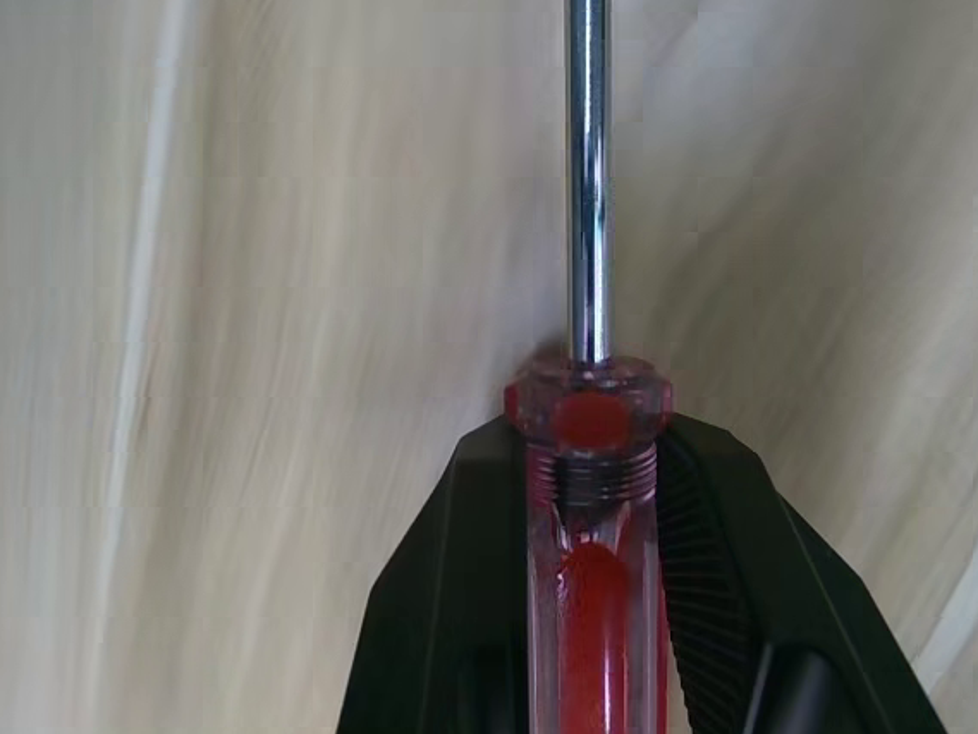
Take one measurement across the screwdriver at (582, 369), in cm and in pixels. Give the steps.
True span: about 1.7 cm
Edge pixels: (523, 369), (654, 369)
Span in pixels = 654 - 523 = 131 px
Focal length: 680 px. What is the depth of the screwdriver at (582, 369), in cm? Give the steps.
Depth = focal length * true span / span in pixels = 680 * 1.7 / 131 = 8.8 cm
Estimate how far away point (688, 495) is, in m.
0.082
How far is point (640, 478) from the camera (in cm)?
8.9
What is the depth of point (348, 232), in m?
0.103
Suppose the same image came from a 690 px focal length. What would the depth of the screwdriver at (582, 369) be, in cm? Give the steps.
Depth = focal length * true span / span in pixels = 690 * 1.7 / 131 = 9.0 cm
